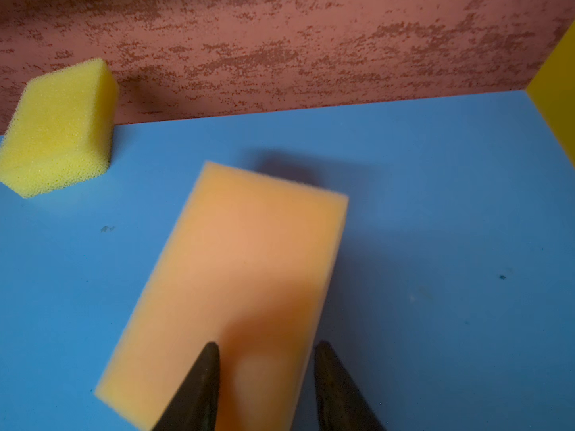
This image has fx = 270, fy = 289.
What is the two-direction offset between the gripper axis and the pale yellow sponge at x=54, y=151, in mm?
Answer:
Left by 139 mm, up by 37 mm
Give the straight-line distance between the blue board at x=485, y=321 and the tool tip. (Unit: mm)
Answer:
Roughly 99 mm
Does the TCP fall short of the pale yellow sponge at x=54, y=151 after 70 mm along its heading? Return a boolean.
Answer:
True
